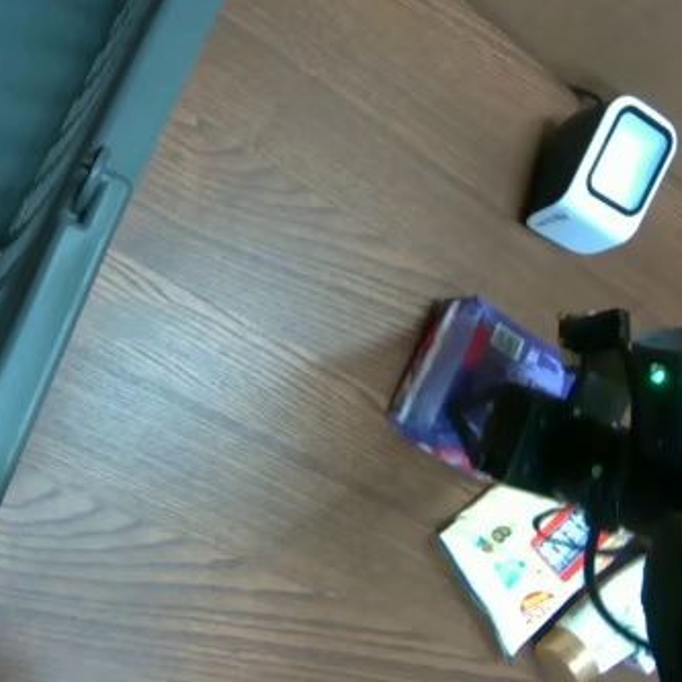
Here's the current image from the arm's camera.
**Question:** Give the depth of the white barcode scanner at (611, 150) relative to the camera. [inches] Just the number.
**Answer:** 22.6

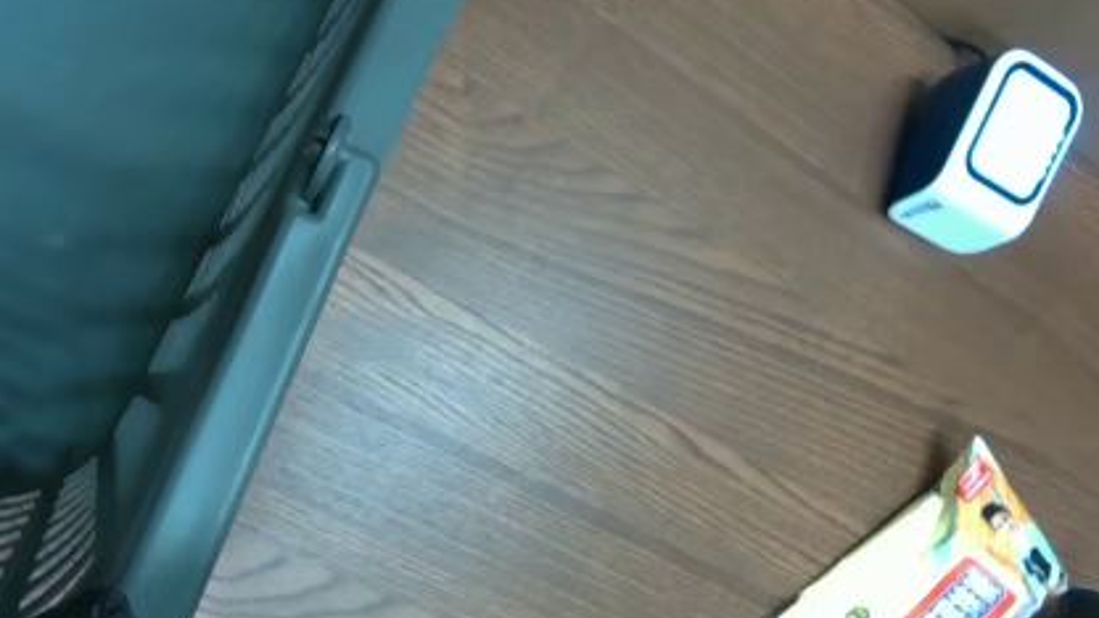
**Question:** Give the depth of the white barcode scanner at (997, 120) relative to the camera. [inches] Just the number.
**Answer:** 22.6

